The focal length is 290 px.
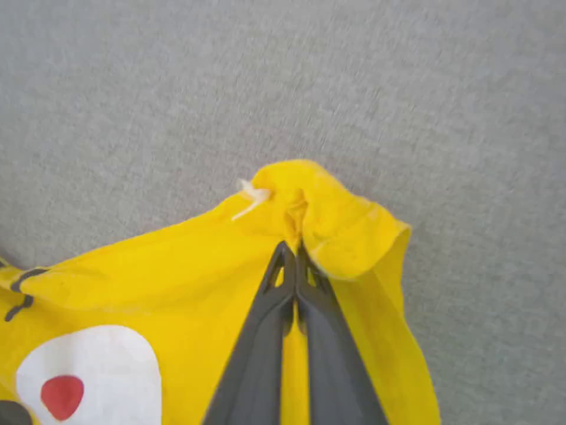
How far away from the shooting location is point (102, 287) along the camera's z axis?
155mm

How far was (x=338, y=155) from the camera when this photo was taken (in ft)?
0.47

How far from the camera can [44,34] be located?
0.21 meters

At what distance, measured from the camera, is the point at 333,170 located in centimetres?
14.3

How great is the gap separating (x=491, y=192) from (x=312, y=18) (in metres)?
0.14

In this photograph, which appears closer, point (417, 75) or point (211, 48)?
point (417, 75)

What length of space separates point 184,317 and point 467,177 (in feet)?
0.50

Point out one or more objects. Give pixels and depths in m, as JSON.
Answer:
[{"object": "garment", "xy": [186, 277], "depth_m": 0.145}]

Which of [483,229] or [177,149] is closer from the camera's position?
[483,229]

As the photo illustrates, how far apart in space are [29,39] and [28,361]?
0.22 meters

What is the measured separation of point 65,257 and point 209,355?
0.10m

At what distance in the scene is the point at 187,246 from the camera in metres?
0.15

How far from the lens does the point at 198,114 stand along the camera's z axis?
16.5cm

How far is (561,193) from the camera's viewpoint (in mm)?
121

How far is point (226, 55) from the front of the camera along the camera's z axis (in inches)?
6.72

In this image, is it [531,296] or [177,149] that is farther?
[177,149]

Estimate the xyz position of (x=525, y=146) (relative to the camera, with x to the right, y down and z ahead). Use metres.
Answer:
(0.113, -0.031, 0.129)

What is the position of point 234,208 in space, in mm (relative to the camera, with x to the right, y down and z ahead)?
(-23, -2, 141)
